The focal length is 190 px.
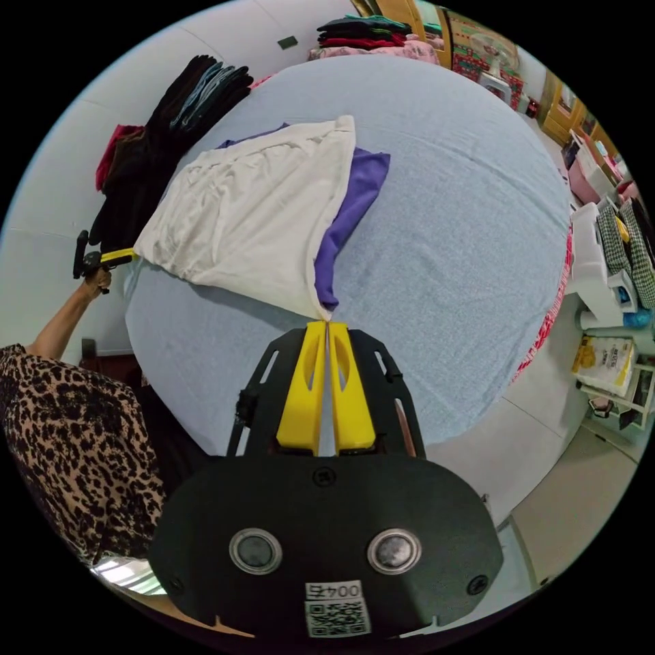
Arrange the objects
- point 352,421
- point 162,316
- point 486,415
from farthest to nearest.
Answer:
1. point 162,316
2. point 486,415
3. point 352,421

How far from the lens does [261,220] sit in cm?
25.2

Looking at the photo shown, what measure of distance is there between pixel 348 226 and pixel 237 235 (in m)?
0.180

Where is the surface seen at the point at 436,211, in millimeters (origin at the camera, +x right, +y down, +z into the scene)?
(146, -159, 192)

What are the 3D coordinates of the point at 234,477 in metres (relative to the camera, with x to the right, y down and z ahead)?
(-0.026, 0.042, 0.043)

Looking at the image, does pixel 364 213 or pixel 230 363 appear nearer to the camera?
pixel 364 213

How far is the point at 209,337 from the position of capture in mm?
301

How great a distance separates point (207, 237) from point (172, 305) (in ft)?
0.556

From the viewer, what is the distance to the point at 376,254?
22.0cm

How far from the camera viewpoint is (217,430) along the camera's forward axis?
310 millimetres

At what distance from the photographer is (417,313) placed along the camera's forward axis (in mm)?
205

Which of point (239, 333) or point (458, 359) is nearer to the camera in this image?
point (458, 359)

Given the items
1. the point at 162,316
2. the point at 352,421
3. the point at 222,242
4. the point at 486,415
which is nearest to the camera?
the point at 352,421

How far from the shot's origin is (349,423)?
0.213 ft

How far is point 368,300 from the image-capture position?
223 mm

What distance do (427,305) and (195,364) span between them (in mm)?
395

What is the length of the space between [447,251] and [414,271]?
5.2 cm

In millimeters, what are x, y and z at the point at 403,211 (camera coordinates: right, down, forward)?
(104, -159, 207)

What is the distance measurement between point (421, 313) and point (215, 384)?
338mm

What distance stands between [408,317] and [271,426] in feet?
0.636

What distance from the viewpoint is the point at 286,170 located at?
0.788ft

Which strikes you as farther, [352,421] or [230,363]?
[230,363]

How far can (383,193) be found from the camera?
21.4 centimetres
